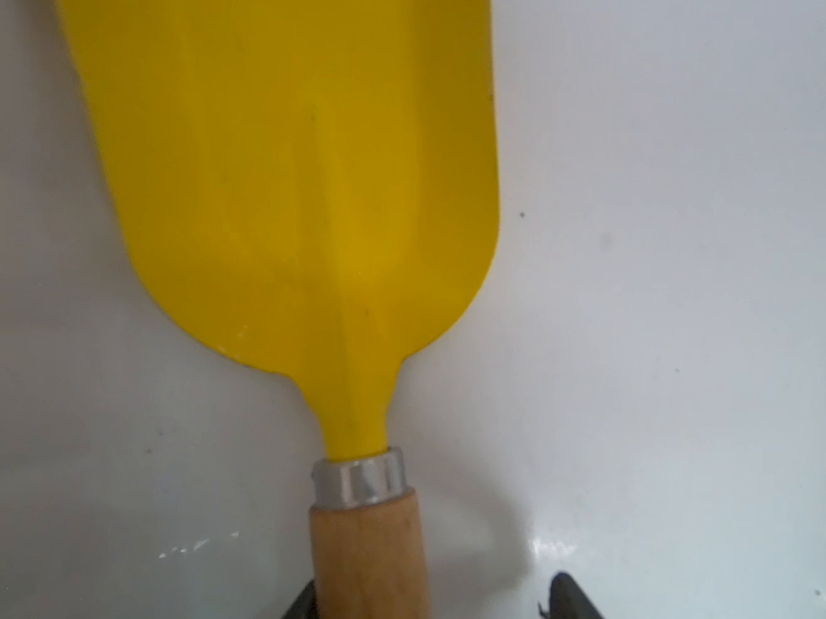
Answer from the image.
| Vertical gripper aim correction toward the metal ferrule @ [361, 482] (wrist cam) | up |
